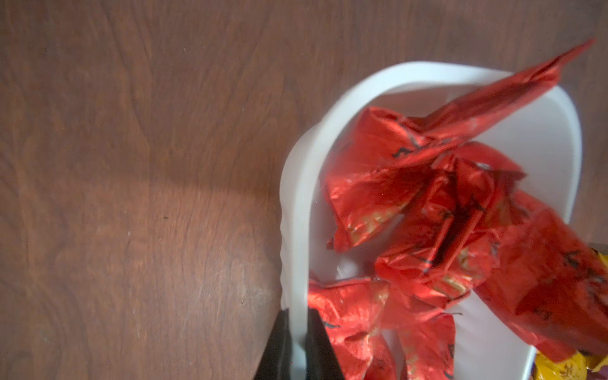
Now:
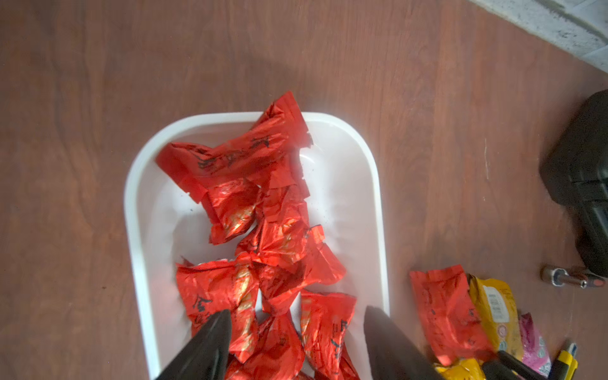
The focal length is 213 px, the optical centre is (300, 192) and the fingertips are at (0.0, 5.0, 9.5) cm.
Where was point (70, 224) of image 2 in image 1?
[123, 133]
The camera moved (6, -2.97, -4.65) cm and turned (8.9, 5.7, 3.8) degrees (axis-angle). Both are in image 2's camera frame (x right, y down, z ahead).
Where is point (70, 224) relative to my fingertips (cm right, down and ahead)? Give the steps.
Same point in image 1: (123, 133)
Lens distortion: small, but non-square pixels can throw off triangulation
Depth by eye ≈ 16.3 cm
Right of the camera ≈ -17.7 cm
Down from the camera ≈ 2.3 cm
From the fingertips = (right, down, depth) - fingertips = (-17.7, 2.3, 16.3) - (0.0, 5.0, 9.5) = (-17.7, -2.7, 6.8) cm
Would closing now pinch that exact spot? no
